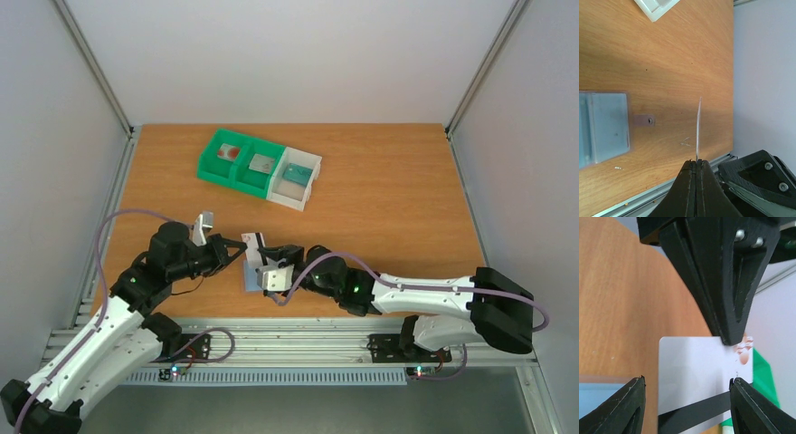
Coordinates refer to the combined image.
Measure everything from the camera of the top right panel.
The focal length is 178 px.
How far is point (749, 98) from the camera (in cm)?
77.6
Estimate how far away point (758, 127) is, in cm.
75.3
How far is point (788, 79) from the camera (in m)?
0.706
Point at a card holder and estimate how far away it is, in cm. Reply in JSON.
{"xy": [590, 131], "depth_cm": 23.5}
